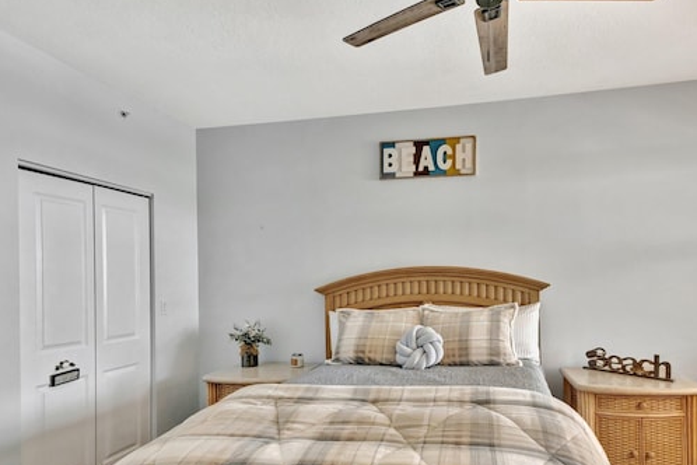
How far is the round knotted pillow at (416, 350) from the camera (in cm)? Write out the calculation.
Edge pixels: (395, 347), (443, 347)
Actual size ~ 28.3 cm
Apparent size = 443 - 395 = 48 px
Focal length ~ 440 px
Distance from the camera = focal length * actual size / apparent size = 440 * 28.3 / 48 = 259.4 cm
